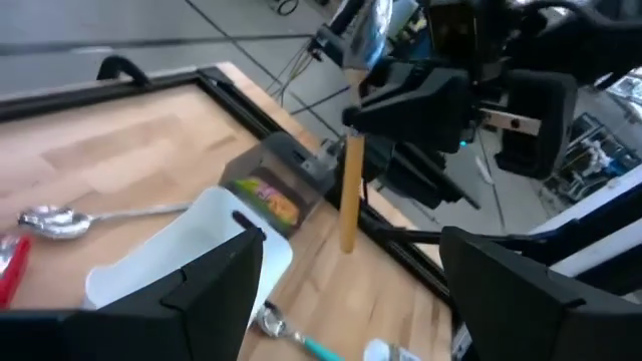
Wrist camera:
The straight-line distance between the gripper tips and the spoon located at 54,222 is 363mm.
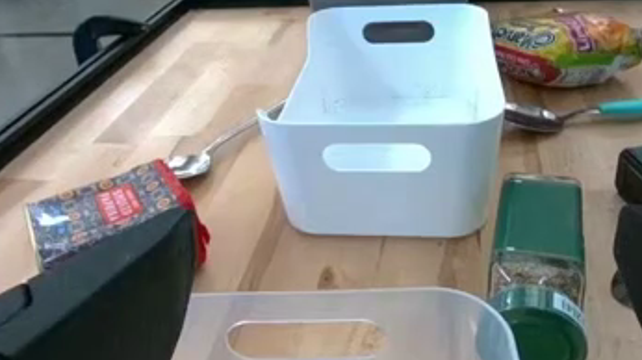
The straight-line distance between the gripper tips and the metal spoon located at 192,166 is 338mm.
